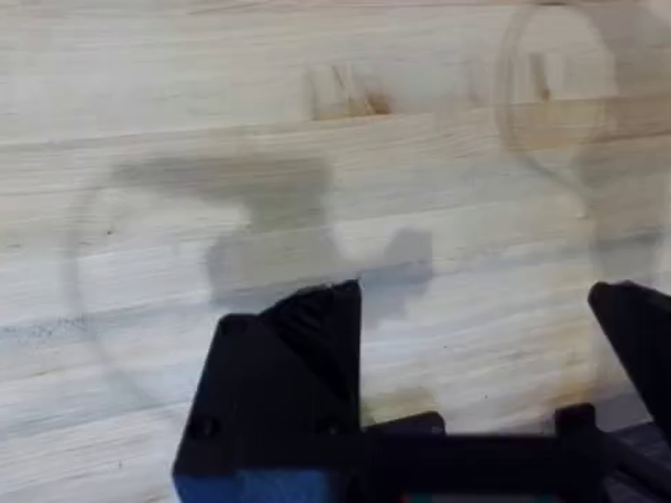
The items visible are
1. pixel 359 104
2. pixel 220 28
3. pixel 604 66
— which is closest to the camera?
pixel 220 28

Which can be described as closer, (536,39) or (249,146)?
(249,146)

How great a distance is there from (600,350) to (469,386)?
0.155 m

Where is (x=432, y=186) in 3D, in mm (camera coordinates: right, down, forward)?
(92, -61, 475)

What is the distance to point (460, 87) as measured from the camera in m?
0.472

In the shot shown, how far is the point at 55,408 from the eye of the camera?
427 mm

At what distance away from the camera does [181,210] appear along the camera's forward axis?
1.420 feet

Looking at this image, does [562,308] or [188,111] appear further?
[562,308]

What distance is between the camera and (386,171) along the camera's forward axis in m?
0.465

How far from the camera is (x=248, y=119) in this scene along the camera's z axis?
17.21 inches

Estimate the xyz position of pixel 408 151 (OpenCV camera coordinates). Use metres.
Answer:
(0.068, -0.092, 0.468)

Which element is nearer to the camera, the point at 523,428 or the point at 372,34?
the point at 372,34

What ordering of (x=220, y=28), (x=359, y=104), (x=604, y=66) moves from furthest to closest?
(x=604, y=66) → (x=359, y=104) → (x=220, y=28)

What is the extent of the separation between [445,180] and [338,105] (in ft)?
0.397

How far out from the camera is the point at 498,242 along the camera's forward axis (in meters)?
0.494

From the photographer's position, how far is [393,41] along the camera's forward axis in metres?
0.456

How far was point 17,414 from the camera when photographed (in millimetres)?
421

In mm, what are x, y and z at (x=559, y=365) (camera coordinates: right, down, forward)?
(235, 119, 521)

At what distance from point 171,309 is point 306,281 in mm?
117

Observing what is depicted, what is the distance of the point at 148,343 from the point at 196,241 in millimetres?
95

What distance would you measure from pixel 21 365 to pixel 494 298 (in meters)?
0.418

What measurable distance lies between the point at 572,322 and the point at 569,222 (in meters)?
0.104

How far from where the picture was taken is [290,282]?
456mm
